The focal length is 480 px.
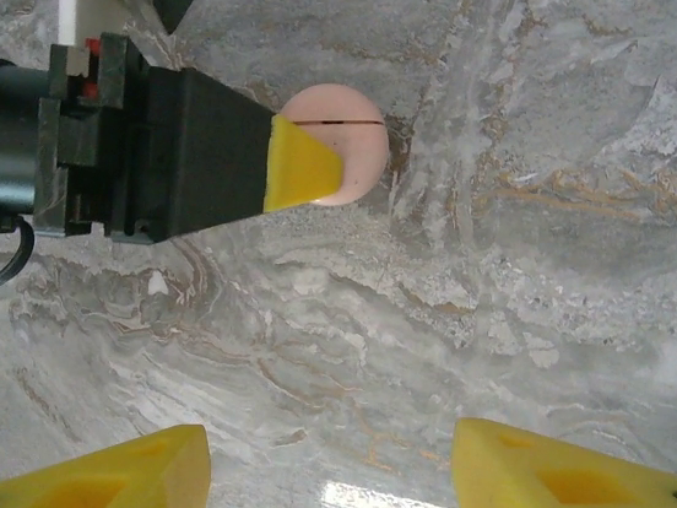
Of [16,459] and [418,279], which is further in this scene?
[16,459]

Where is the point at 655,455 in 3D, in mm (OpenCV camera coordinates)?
(123, 78, 186)

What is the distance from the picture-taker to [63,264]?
1.330 ft

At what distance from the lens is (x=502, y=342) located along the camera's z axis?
217mm

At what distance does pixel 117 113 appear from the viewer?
13.5cm

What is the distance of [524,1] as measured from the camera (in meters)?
0.216

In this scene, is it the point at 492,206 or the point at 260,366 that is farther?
the point at 260,366

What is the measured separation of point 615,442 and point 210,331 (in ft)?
0.756

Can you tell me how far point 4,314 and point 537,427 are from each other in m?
0.487

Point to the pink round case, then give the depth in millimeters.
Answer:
(355,152), 210 millimeters

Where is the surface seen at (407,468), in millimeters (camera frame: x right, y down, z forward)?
(35, 107, 238)

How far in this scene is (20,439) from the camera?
1.440 feet

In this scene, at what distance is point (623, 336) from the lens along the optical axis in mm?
192

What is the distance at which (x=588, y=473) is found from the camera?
71mm

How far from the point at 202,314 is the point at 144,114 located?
19.6 cm

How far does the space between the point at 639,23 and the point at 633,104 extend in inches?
1.25

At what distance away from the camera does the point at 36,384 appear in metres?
0.425

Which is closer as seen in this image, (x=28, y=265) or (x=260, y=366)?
(x=260, y=366)
